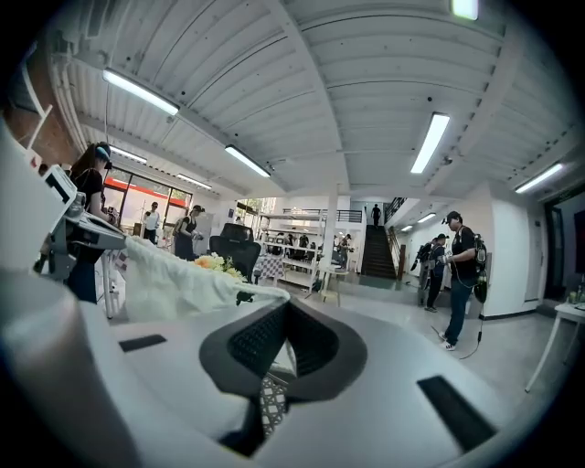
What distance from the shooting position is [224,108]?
157.1cm

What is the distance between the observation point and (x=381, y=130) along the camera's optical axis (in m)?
1.566

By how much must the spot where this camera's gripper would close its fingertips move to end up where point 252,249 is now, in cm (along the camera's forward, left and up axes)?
(125.0, 37.3, -13.4)

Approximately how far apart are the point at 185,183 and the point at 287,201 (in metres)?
3.997

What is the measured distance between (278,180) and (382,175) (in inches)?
106.43

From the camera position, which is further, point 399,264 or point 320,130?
point 399,264

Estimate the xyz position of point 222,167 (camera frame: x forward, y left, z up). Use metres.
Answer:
(3.425, 1.888, 1.753)

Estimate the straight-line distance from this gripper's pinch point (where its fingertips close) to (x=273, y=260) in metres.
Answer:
2.530

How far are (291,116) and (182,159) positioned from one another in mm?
3214

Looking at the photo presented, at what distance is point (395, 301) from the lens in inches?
105.31

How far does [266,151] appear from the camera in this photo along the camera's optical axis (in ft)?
8.647

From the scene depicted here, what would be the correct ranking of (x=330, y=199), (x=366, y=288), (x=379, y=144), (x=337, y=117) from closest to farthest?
1. (x=337, y=117)
2. (x=379, y=144)
3. (x=366, y=288)
4. (x=330, y=199)

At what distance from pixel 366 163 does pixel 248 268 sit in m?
2.860

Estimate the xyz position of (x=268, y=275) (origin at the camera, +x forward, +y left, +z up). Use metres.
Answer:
(2.465, 0.409, -0.836)

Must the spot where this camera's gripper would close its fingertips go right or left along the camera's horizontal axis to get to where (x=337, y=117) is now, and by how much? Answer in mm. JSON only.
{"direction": "right", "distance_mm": 681}

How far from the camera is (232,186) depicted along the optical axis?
444.1cm

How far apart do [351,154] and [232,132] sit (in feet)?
7.445

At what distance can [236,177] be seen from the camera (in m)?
3.994

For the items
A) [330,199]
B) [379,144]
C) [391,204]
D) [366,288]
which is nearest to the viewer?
[379,144]

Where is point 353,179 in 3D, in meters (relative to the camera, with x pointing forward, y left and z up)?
(3.184, -1.587, 1.286)

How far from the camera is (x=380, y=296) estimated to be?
2851 mm

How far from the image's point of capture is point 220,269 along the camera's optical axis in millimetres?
428

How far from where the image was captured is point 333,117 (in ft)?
4.658

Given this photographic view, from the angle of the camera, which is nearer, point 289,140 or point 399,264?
point 289,140

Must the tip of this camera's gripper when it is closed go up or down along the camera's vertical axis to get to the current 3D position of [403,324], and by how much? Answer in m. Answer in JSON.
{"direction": "down", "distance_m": 1.510}

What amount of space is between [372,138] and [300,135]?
3.937ft

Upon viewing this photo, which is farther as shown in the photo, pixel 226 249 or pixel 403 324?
pixel 403 324
